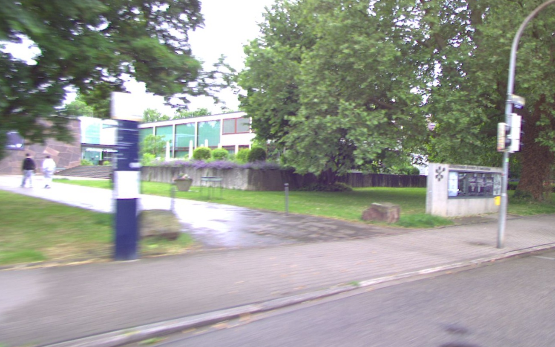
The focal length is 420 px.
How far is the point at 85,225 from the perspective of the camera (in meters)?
9.38

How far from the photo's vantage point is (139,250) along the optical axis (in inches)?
280

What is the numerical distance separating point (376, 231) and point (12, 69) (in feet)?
31.7

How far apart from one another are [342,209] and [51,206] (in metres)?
9.74

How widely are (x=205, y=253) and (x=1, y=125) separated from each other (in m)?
7.14

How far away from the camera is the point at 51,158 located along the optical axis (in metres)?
24.2

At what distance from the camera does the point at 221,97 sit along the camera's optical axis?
13257 mm

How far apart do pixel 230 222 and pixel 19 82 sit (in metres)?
6.07

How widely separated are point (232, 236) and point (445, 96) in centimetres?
1158

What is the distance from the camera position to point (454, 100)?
1648 cm

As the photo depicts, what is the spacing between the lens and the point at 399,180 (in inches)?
1615

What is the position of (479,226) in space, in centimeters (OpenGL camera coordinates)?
(632, -158, -1273)

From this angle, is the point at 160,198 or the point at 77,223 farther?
the point at 160,198

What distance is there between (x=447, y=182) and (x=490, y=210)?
3177 millimetres

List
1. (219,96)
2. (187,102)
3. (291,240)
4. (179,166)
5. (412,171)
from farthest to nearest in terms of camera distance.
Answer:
(412,171), (179,166), (187,102), (219,96), (291,240)

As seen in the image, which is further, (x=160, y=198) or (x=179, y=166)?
(x=179, y=166)

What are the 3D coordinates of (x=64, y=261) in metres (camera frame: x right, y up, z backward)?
(-3.10, -1.25, -6.45)

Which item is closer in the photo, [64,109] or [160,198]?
[64,109]

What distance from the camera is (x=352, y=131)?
56.3ft

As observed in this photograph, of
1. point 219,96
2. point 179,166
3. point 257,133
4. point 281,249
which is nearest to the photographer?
point 281,249

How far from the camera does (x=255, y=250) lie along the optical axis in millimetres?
8017

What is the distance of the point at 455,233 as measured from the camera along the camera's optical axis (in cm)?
1104

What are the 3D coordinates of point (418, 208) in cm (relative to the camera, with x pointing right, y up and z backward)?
(562, -134, -1648)
